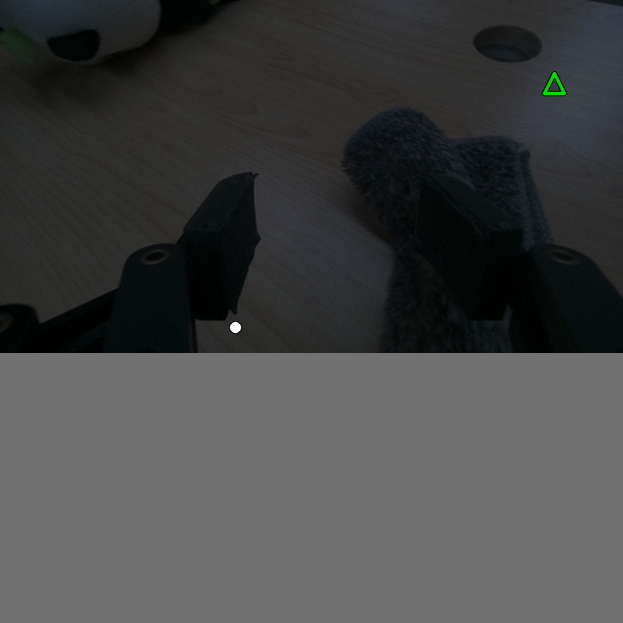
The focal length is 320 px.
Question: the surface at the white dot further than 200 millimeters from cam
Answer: no

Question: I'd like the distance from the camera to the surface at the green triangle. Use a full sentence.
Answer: From the viewpoint of this photo, the surface at the green triangle is 227 millimeters away.

